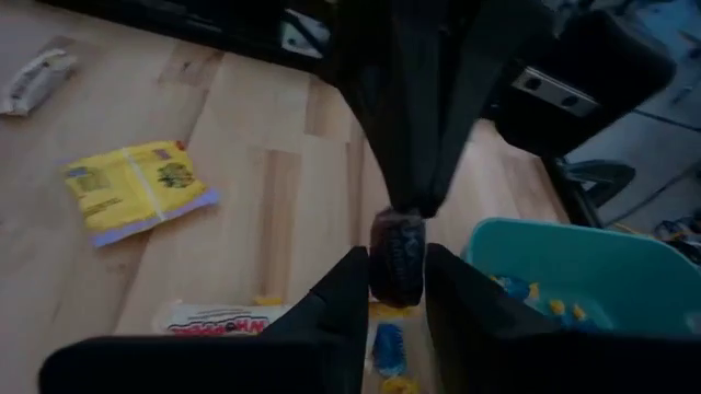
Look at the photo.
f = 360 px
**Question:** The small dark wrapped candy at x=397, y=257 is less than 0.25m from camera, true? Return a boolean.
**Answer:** true

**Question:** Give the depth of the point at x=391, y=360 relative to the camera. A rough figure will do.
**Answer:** 0.22m

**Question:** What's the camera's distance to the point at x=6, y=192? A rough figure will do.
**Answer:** 0.22m

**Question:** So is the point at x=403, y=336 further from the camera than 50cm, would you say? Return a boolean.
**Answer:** false

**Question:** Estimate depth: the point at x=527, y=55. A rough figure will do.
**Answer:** 0.13m

